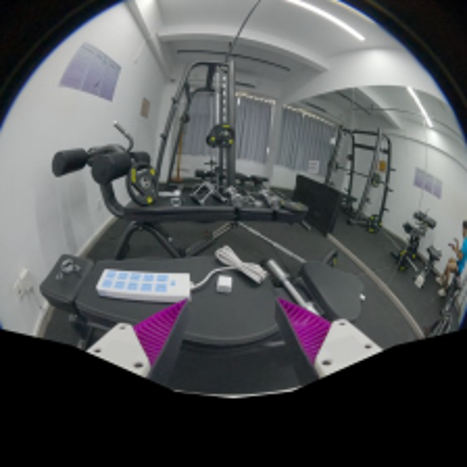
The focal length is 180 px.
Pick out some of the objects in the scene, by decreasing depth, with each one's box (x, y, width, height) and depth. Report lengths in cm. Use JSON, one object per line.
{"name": "gray curtain", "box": [277, 108, 59, 67], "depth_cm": 448.3}
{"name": "gray curtain", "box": [236, 98, 37, 65], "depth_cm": 420.1}
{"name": "gray curtain", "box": [181, 92, 36, 64], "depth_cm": 392.2}
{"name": "black flat panel", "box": [292, 175, 50, 61], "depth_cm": 254.2}
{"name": "chrome dumbbell", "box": [259, 190, 22, 21], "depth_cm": 111.0}
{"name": "chrome dumbbell", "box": [225, 186, 19, 22], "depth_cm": 107.0}
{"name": "black weight plate", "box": [127, 163, 29, 43], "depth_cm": 89.4}
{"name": "black weight bench", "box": [52, 146, 254, 113], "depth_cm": 61.2}
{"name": "white power strip", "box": [96, 269, 96, 33], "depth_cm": 46.7}

